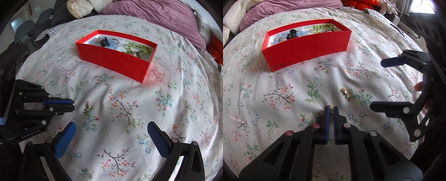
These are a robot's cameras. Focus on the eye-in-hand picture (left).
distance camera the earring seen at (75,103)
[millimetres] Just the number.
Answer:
156
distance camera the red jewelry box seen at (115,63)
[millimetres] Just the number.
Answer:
161
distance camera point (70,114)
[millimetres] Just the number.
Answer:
145
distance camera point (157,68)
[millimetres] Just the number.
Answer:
188
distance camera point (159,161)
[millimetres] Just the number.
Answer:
94
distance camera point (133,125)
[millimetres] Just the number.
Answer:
127
